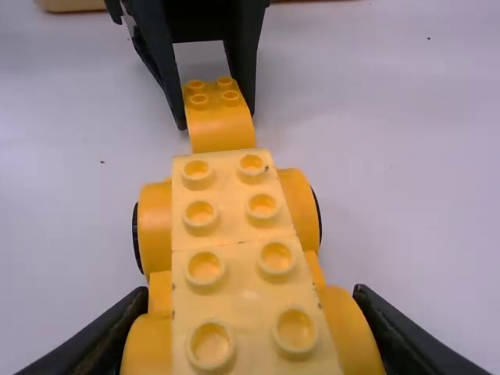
In which direction, left or right, would the black wheel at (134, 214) travel across the frame if it were taken away from the middle? Answer: Left.
Could the gripper sweep through the whole right half of the photo and hit the curved yellow block at (155, 198)? Answer: No.
